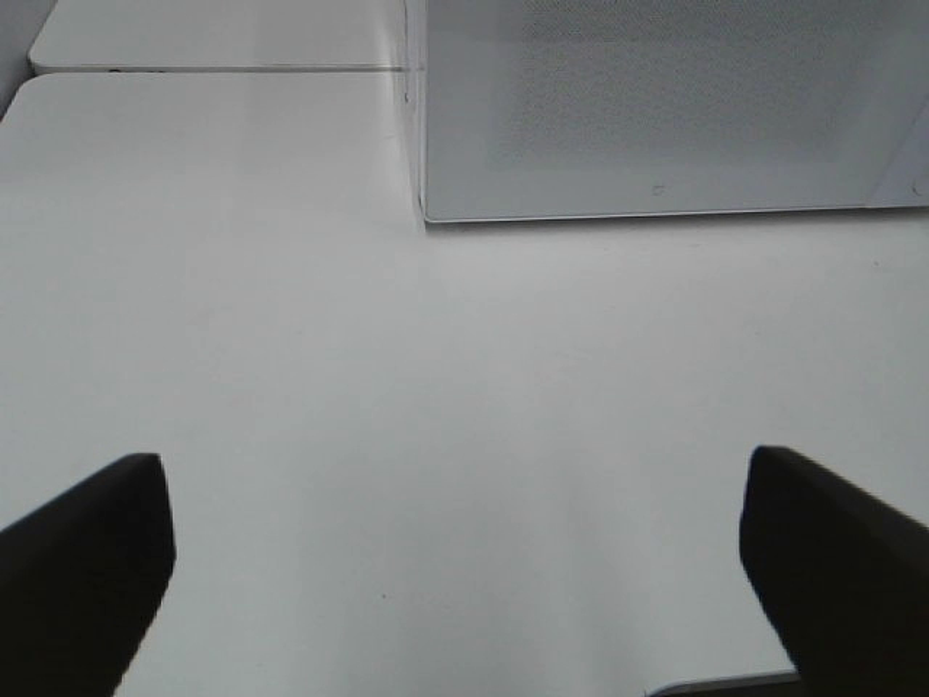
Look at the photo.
Quick one: lateral offset from the jaws to the microwave at (553, 108)?
(A) left 6.5 centimeters
(B) right 6.5 centimeters
B
In the wrist-mounted camera's picture, how far above or below the tool's aim does the microwave at (553, 108) appear?
(A) down 3.4 centimeters
(B) up 3.4 centimeters
B
Still short of the microwave at (553, 108) after the jaws advance 70 centimeters straight ahead?
(A) No
(B) Yes
A
